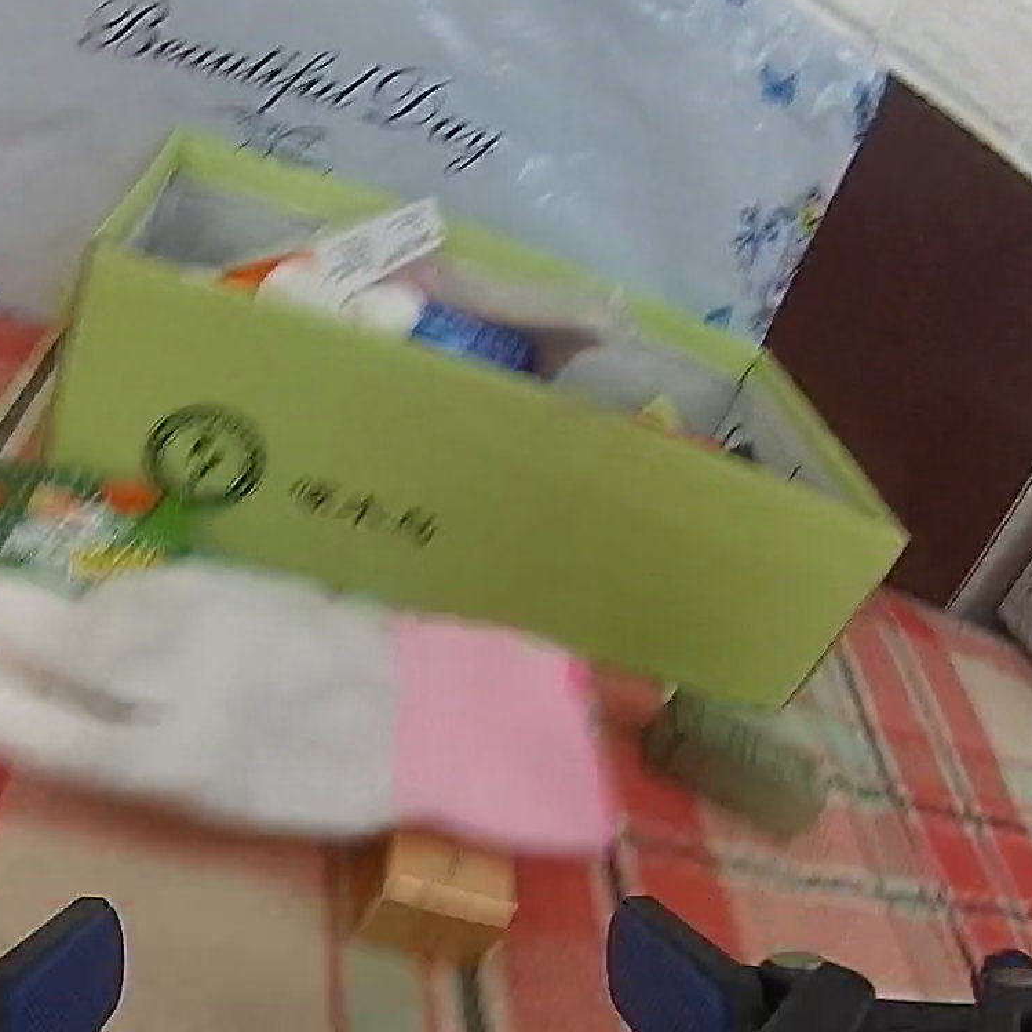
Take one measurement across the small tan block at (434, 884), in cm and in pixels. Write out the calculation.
Real size ≈ 2.9 cm
Edges: (414, 957), (448, 839)
Apparent size = √((448 - 414)² + (957 - 839)²) = 123 px
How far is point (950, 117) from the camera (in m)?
0.376
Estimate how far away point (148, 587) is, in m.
0.212
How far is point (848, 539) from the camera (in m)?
0.314
